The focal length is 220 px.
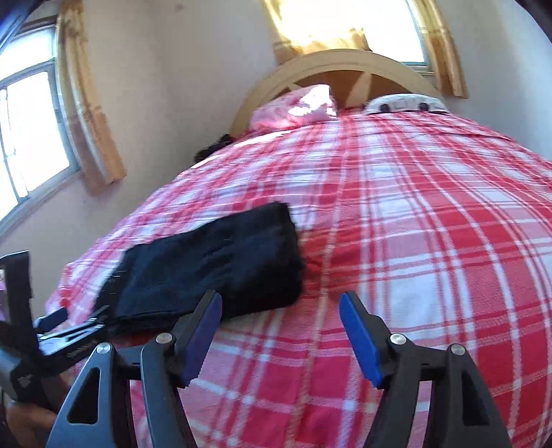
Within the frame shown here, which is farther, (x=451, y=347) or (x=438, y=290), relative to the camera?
(x=438, y=290)

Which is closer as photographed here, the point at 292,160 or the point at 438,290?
the point at 438,290

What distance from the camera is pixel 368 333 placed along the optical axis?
0.07 meters

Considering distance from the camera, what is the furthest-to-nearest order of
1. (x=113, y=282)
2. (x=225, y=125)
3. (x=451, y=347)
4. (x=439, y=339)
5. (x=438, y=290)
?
(x=225, y=125) → (x=113, y=282) → (x=438, y=290) → (x=439, y=339) → (x=451, y=347)

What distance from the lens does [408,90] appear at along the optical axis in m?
1.25

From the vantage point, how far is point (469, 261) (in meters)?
0.13

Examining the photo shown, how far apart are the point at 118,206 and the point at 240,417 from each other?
1.64 metres

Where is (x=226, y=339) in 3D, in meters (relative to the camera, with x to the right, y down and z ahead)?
(-0.043, 0.099, 0.171)

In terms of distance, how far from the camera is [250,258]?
19.7cm

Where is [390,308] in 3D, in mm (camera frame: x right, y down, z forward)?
(84, 61, 139)

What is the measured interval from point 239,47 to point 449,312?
6.891 feet

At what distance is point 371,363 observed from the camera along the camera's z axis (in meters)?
0.07

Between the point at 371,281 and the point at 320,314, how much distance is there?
0.05 m

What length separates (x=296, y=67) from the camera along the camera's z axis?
55.71 inches

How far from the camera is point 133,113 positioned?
1.36 metres

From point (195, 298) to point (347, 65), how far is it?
178.8 cm

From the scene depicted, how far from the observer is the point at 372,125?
2.713 ft

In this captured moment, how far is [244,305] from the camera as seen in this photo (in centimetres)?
17.8

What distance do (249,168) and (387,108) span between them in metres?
1.07

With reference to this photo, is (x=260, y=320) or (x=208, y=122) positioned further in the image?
(x=208, y=122)

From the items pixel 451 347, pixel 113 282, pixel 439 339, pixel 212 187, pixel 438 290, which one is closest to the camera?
pixel 451 347

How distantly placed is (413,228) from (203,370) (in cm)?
24.2

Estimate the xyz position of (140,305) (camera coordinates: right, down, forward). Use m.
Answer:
(-0.144, 0.085, 0.193)
